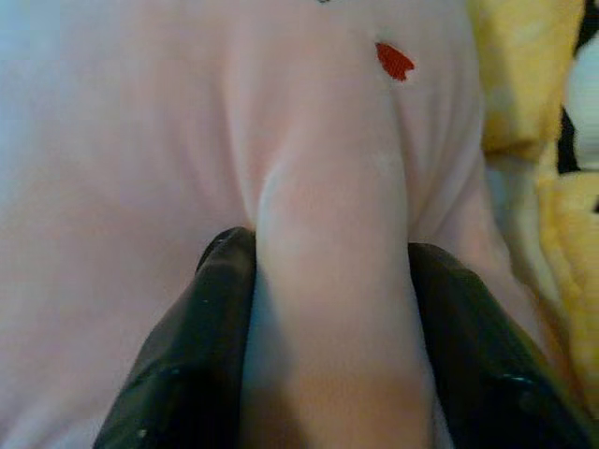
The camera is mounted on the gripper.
**Question:** Is the surface at x=404, y=145 in excess of 5cm from the lens? (yes/no)
**Answer:** yes

**Question:** Is the surface at x=476, y=174 in excess of 9.3cm from the lens? (yes/no)
**Answer:** yes

**Question:** Is the surface at x=204, y=113 in excess of 6cm from the lens? (yes/no)
**Answer:** yes

**Question:** Is the surface at x=401, y=114 in excess of 20cm from the lens? (yes/no)
**Answer:** no

**Question:** Is the surface at x=254, y=360 in excess of 5cm from the lens? (yes/no)
**Answer:** yes

**Question:** Is the surface at x=284, y=348 in excess of 3.9cm from the lens? (yes/no)
**Answer:** yes

